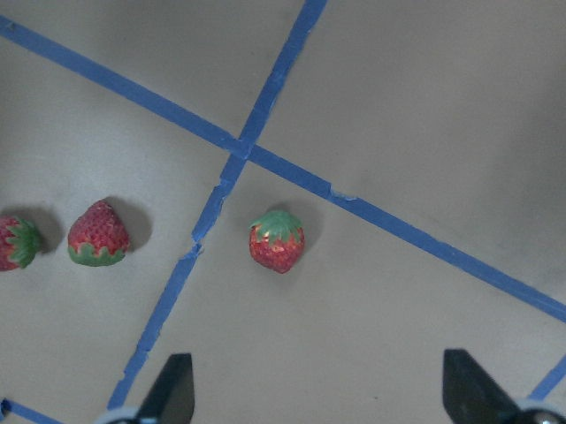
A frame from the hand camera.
| width of the gripped strawberry @ (276, 234) in scene | 3.1 centimeters |
